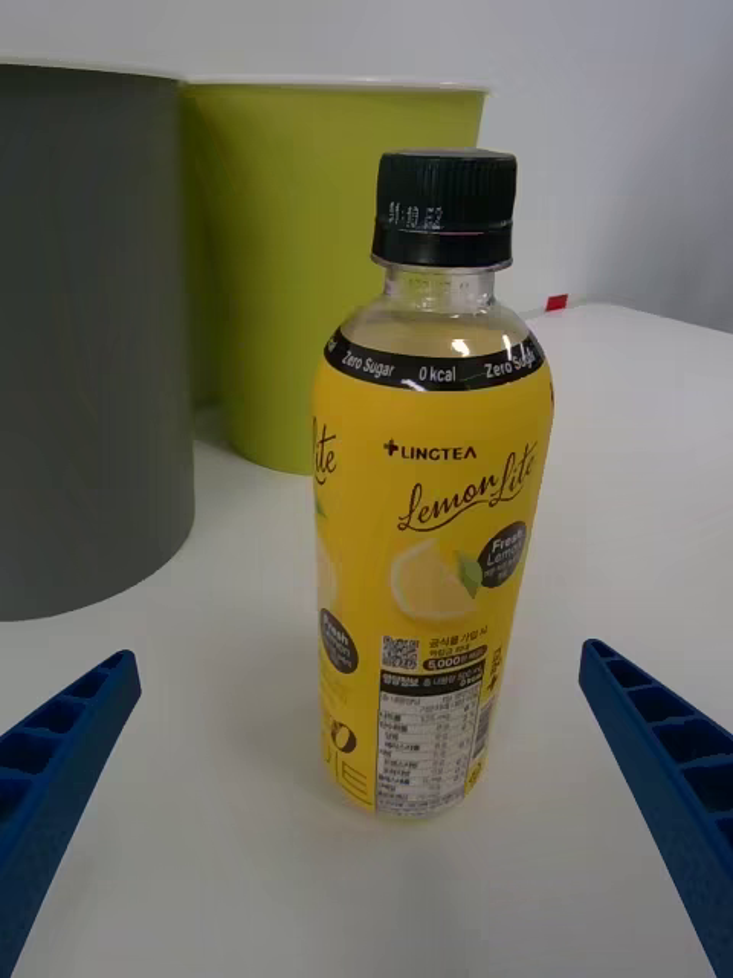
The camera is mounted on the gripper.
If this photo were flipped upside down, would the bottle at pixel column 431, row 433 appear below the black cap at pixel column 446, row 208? No
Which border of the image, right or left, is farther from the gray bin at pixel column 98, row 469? Right
